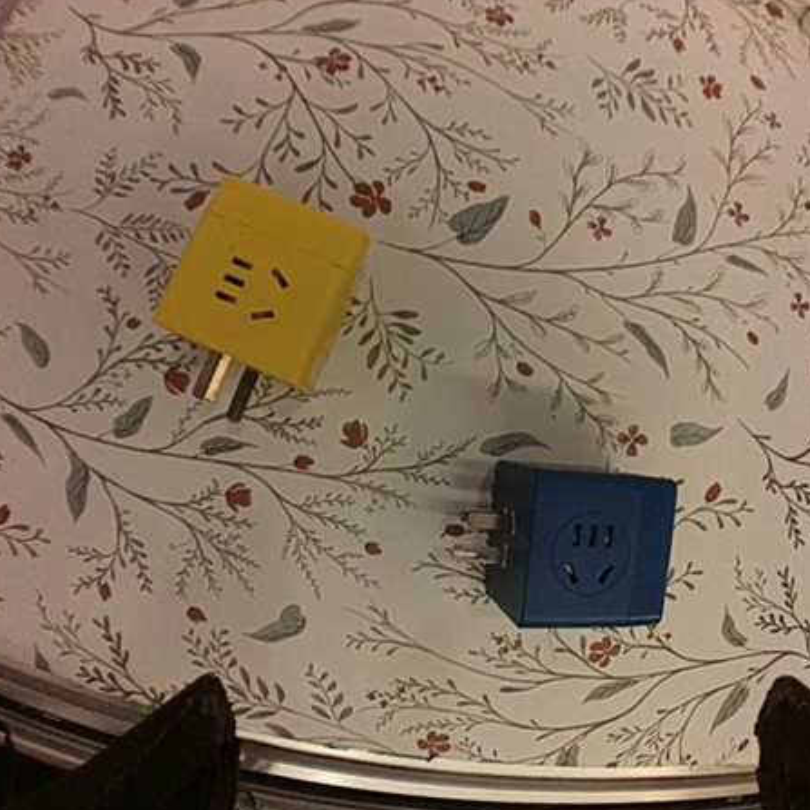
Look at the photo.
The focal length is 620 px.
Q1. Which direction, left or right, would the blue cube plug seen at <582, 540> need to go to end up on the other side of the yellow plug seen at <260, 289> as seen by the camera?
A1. Left

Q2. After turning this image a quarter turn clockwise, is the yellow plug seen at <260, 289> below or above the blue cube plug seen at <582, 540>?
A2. Above

